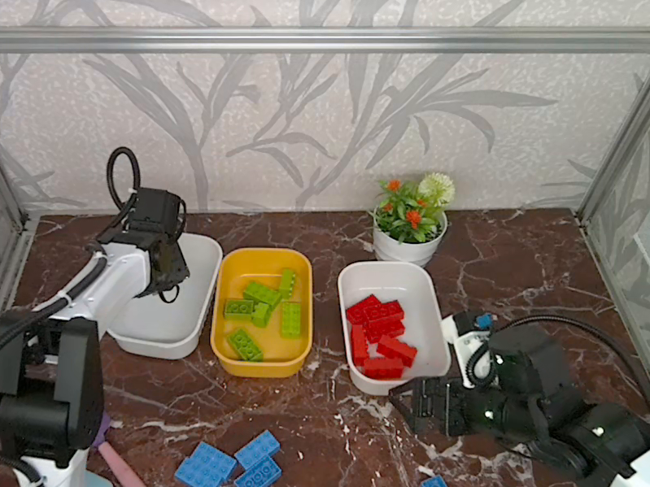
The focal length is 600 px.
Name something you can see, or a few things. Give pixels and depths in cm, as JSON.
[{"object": "green lego brick", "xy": [269, 294], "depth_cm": 108.2}, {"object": "green lego brick", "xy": [247, 348], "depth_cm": 100.2}, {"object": "green lego brick", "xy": [292, 326], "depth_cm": 103.3}, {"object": "yellow rectangular bin", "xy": [283, 356], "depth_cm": 102.0}, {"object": "potted artificial flower plant", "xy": [409, 221], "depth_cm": 101.5}]
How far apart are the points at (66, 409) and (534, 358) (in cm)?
44.5
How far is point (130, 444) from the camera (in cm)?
92.0
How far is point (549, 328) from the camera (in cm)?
105.9
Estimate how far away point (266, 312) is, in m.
1.040
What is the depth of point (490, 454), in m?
0.912
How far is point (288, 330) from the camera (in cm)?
103.1
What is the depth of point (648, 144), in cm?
108.8
